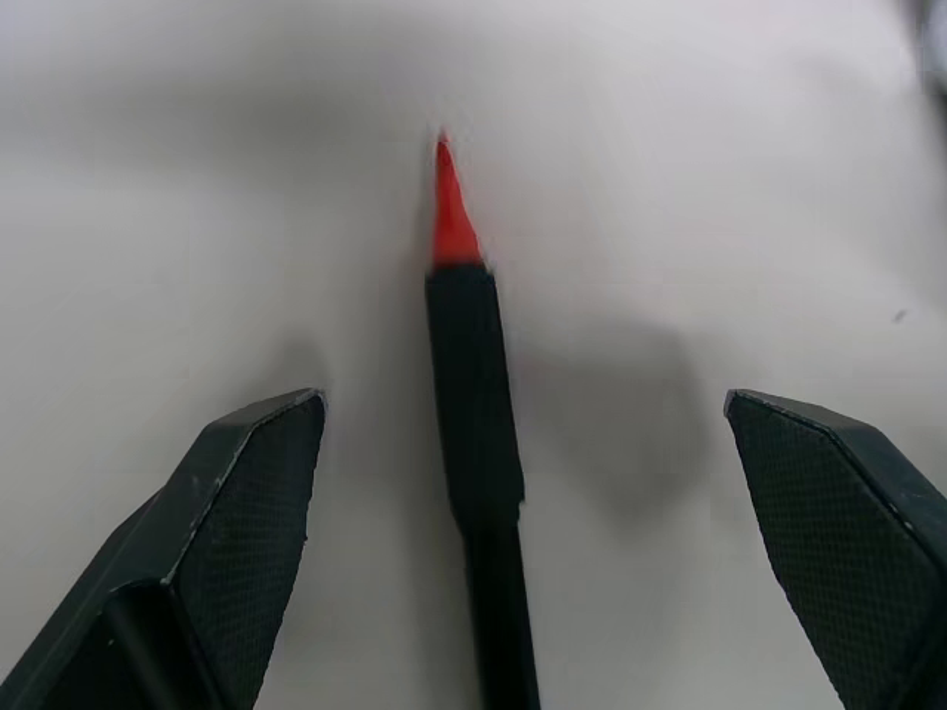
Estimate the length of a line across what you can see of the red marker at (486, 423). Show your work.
Real size ≈ 1.3 cm
Opposite edges: (440, 430), (512, 420)
Size in pixels = √((512 − 440)² + (430 − 420)²) = 73 px
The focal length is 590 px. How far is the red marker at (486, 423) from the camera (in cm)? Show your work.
Depth = focal length × real size / size in pixels = 590 × 1.3 / 73 = 10.5 cm
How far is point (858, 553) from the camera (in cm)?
6.7
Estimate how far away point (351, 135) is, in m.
0.114
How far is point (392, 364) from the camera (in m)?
0.104
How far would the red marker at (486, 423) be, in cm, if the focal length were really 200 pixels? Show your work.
Depth = focal length × real size / size in pixels = 200 × 1.3 / 73 = 3.6 cm
